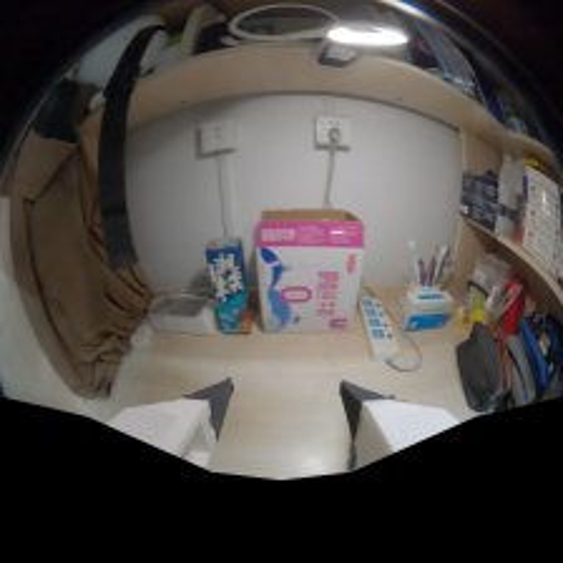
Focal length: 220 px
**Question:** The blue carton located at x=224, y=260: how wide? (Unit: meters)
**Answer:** 0.079 meters

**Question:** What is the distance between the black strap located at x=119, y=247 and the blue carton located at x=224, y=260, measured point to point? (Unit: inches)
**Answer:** 8.7 inches

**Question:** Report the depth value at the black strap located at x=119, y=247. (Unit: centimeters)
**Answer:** 26.0 centimeters

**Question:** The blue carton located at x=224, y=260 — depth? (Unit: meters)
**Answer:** 0.441 meters

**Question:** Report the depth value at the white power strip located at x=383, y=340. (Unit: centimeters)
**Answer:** 45.6 centimeters

